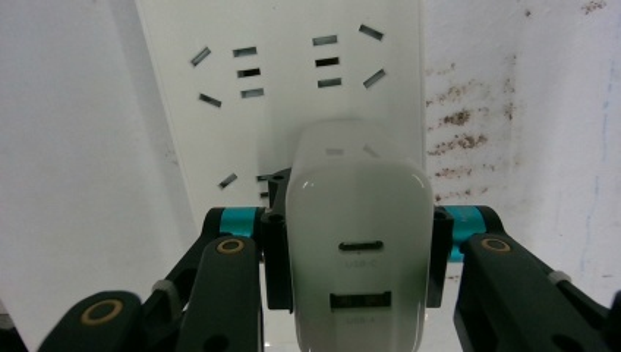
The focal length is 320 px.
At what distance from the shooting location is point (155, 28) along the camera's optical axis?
9.8 centimetres

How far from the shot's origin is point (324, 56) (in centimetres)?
9.9

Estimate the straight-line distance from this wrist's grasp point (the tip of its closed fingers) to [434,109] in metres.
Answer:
0.06

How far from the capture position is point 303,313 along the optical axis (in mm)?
72

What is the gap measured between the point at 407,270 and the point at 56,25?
0.16 m

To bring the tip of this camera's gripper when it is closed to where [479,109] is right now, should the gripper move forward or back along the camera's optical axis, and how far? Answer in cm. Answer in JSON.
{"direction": "forward", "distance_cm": 1.8}

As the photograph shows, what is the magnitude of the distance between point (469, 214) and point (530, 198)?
79 mm

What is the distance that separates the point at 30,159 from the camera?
145 millimetres

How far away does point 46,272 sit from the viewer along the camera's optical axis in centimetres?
16.5

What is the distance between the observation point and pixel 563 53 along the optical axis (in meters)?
0.12

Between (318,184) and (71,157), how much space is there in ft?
0.45

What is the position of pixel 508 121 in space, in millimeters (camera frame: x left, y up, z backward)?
(-83, 23, -132)

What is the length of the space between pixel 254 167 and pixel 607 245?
0.551ft

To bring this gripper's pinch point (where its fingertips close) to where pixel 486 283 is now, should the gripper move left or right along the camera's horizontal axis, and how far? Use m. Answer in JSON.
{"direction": "right", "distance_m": 0.026}

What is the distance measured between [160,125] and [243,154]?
0.170 ft

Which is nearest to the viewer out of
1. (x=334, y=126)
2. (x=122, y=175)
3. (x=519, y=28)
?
(x=334, y=126)

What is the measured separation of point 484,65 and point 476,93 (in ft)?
0.04

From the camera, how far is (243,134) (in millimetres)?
108

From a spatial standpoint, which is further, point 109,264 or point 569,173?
point 109,264

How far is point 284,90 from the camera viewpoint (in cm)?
10.3

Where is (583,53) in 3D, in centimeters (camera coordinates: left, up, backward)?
(-10.6, 4.7, -12.3)

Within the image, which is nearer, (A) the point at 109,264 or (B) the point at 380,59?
(B) the point at 380,59

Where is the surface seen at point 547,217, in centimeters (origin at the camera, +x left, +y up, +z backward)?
(-10.9, -1.9, -14.6)

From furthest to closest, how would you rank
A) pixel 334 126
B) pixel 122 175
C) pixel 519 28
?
pixel 122 175 > pixel 519 28 > pixel 334 126

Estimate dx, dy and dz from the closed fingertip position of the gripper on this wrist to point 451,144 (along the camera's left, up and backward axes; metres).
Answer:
(-0.052, 0.020, -0.023)

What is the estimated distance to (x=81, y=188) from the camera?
0.487 ft

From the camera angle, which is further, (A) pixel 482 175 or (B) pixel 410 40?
(A) pixel 482 175
